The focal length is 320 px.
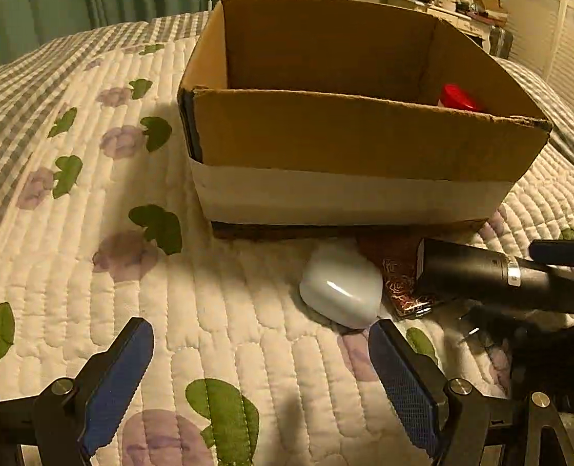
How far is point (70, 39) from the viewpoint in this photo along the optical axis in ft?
1.329

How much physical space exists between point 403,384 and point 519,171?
0.164 metres

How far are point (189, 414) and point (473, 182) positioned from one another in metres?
0.197

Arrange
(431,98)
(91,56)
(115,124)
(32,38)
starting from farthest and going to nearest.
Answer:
(32,38) → (91,56) → (431,98) → (115,124)

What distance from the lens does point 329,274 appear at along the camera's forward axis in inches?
6.79

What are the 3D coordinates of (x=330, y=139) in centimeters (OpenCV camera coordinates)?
(2.0, -4.1, 13.6)

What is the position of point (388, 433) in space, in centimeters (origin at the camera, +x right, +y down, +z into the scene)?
(5.3, 10.0, 13.0)

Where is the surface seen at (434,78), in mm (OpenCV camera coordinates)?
(153, -156, 269)

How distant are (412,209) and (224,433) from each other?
0.521ft

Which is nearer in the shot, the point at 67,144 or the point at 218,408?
the point at 218,408

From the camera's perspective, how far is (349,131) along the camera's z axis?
0.133 meters

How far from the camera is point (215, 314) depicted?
6.10 inches

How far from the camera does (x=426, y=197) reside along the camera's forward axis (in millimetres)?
173

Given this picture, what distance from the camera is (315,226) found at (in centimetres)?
19.8

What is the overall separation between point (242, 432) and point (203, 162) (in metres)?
0.128

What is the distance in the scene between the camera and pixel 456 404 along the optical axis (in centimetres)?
6.7

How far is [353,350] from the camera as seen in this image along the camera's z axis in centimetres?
15.7

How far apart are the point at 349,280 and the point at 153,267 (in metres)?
0.110

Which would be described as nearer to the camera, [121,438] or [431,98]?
[121,438]

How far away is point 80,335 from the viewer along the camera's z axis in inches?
5.16

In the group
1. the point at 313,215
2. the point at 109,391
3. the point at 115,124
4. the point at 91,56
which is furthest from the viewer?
the point at 91,56

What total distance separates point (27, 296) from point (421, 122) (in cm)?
22.7
